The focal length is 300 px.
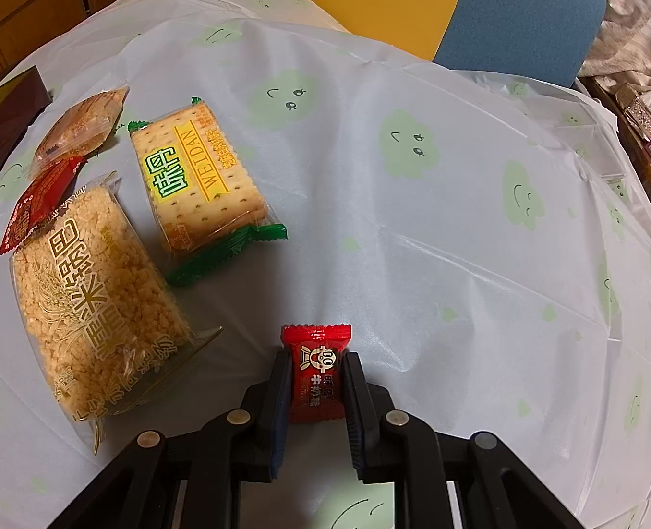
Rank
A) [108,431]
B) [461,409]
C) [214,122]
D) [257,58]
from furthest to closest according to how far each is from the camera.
[257,58] → [214,122] → [461,409] → [108,431]

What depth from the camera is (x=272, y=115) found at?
167 millimetres

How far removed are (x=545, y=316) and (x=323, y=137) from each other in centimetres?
17.5

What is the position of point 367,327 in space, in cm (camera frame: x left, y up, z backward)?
(-1.8, -2.7, -12.6)

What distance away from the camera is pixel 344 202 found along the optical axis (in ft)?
0.487

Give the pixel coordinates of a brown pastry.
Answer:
(82,124)

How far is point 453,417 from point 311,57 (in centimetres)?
26.3

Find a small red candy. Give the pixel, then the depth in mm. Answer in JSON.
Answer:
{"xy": [318, 355], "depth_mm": 111}

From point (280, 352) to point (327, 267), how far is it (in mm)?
45

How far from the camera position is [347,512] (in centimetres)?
9.0

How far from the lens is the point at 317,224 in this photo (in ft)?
0.464

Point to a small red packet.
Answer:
(39,206)

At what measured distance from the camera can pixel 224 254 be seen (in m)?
0.124

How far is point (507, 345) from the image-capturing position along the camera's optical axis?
5.24 inches

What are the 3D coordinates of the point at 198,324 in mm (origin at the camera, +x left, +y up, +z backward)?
(54, -25, -115)

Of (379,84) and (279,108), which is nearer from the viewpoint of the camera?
(279,108)

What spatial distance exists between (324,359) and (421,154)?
14.2cm

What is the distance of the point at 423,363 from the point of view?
0.123m

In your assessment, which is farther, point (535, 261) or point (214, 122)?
point (535, 261)

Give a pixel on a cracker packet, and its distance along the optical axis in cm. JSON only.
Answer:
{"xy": [203, 183], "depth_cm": 12.3}

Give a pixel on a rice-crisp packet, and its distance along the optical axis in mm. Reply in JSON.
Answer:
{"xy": [92, 293], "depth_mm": 93}

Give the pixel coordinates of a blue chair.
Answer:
(515, 10)

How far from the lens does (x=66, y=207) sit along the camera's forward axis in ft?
0.335
